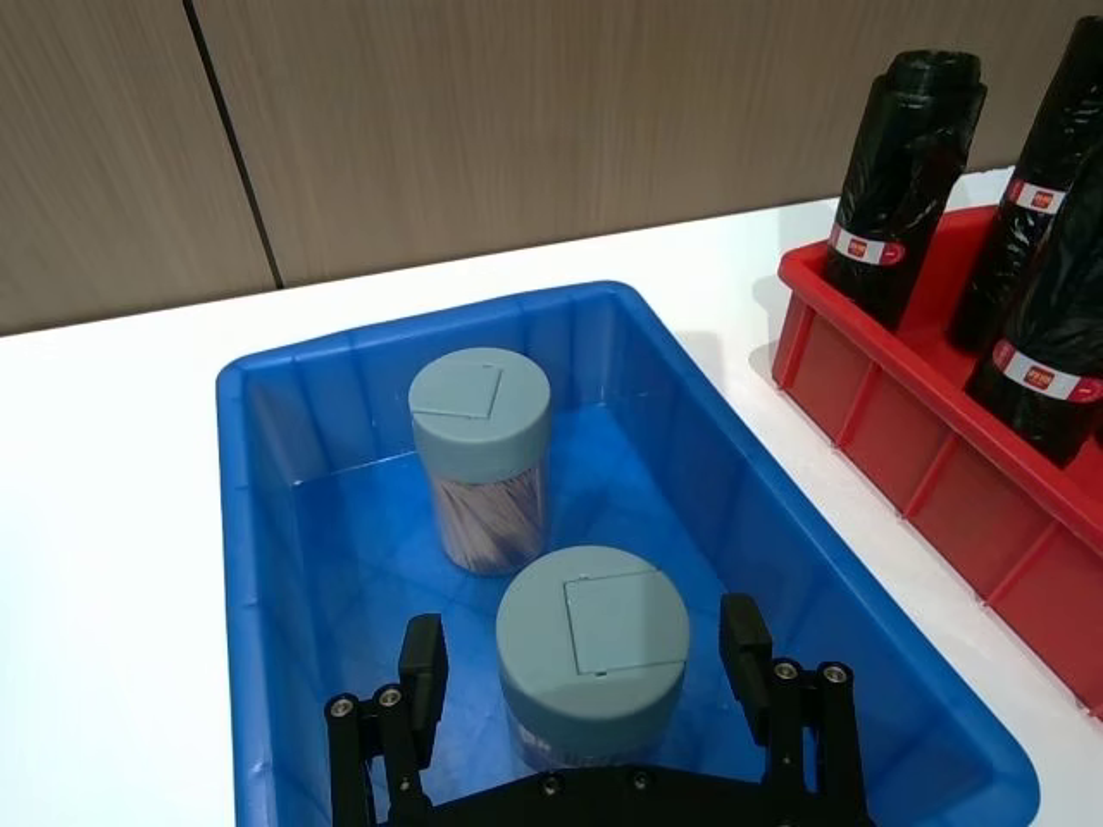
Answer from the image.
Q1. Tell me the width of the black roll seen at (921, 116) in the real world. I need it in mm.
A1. about 39 millimetres

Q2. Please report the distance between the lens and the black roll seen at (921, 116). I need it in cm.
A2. about 25.2 centimetres

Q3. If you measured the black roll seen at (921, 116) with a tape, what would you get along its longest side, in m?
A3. about 0.105 metres

